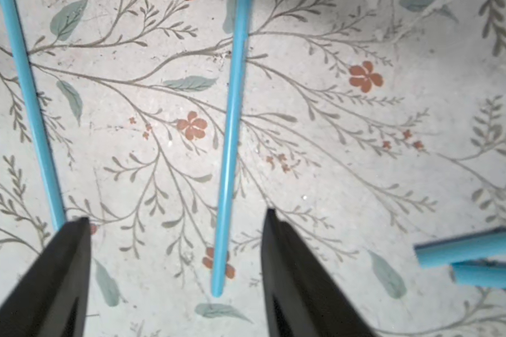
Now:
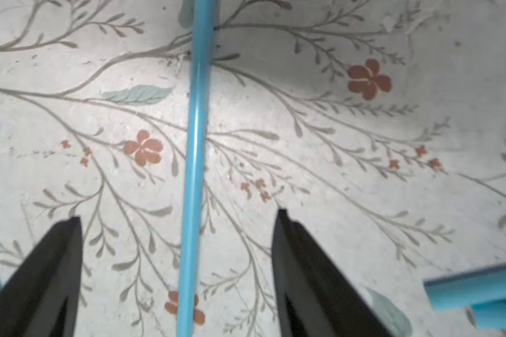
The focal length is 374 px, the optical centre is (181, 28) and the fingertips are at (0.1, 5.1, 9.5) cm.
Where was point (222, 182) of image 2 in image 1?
[252, 155]
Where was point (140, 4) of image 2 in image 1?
[195, 15]
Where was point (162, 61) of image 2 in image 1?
[209, 58]
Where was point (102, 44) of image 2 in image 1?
[165, 44]
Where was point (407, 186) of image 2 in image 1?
[397, 163]
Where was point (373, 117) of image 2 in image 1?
[369, 106]
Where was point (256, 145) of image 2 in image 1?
[279, 126]
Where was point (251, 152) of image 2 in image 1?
[275, 131]
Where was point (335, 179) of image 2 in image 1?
[341, 155]
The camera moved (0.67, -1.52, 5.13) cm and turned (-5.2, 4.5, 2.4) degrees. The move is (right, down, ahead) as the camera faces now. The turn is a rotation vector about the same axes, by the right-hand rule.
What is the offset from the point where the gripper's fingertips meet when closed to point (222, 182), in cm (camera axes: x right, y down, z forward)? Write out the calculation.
Same point in image 1: (252, 155)
Lens distortion: small
With the camera's turn undone = (252, 155) rotated by (5.2, -4.5, -2.4) degrees = (225, 115)
Shift in y = 115 - 182 = -67 px
Pixels from centre = 115 - 28 = 87 px
Depth = (focal length × move down - pixels from centre × move ahead) / shift = (374 × (-1.52) - 87 × 5.13) / (-67) = (-568.48 - 446.31) / (-67) = -1014.79 / (-67) = 15.1 cm
Right of the camera ≈ 1.7 cm
Down from the camera ≈ 5.8 cm
From the fingertips = (right, down, depth) - fingertips = (1.7, 5.8, 15.1) - (0.1, 5.1, 9.5) = (1.6, 0.7, 5.6) cm
Would closing now pinch that exact spot? no
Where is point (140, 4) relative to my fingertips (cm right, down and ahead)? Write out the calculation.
Same point in image 1: (195, 15)
Lens distortion: small
With the camera's turn undone = (195, 15) rotated by (5.2, -4.5, -2.4) degrees = (164, -19)
Shift in x = 164 - 140 = 24 px
Pixels from centre = 164 - 181 = -17 px
Depth = (focal length × move right - pixels from centre × move ahead) / shift = (374 × 0.67 - (-17) × 5.13) / 24 = (250.58 - (-87.21)) / 24 = 337.79 / 24 = 14.1 cm
Right of the camera = (x - centre x) × depth / focal length = (140 - 181) × 14.1 / 374 = -1.5 cm
Down from the camera = (y - centre y) × depth / focal length = (4 - 28) × 14.1 / 374 = -0.9 cm
From the fingertips = (right, down, depth) - fingertips = (-1.5, -0.9, 14.1) - (0.1, 5.1, 9.5) = (-1.6, -6.0, 4.6) cm
Would closing now pinch that exact spot? no
